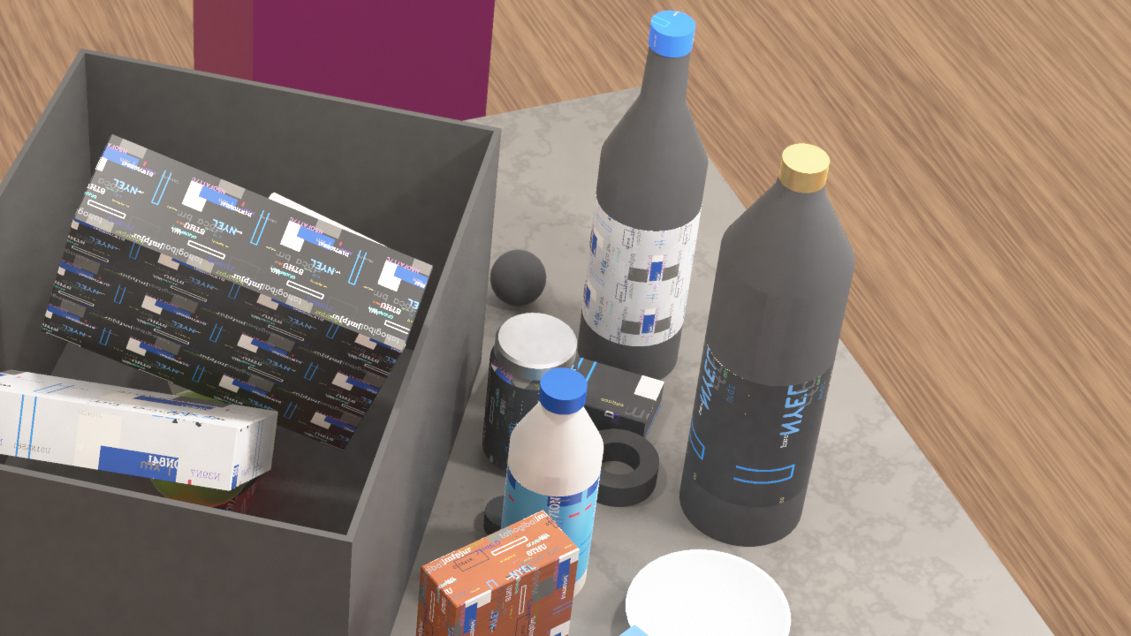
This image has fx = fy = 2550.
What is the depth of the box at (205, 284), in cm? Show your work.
Physical size ~ 20.7 cm
Endpoints: (70, 230), (395, 362)
Size in pixels = sqrt((395 - 70)**2 + (362 - 230)**2) = 351 px
Distance from the camera = focal length * physical size / size in pixels = 2550 * 20.7 / 351 = 150.4 cm
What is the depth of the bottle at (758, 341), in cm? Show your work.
Physical size ~ 8.6 cm
Endpoints: (706, 331), (835, 357)
Size in pixels = sqrt((835 - 706)**2 + (357 - 331)**2) = 132 px
Distance from the camera = focal length * physical size / size in pixels = 2550 * 8.6 / 132 = 166.1 cm
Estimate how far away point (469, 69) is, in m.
3.11
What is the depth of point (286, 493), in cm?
177.0
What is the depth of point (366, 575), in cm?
152.7
